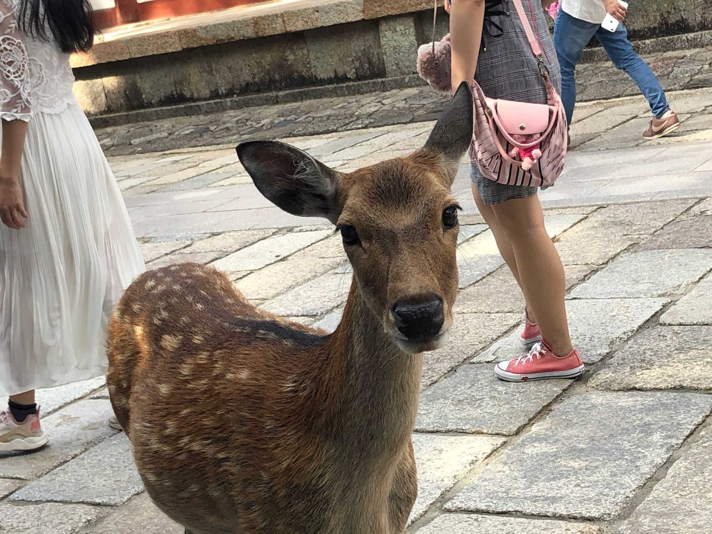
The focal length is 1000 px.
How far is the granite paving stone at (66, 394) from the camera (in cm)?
518.4
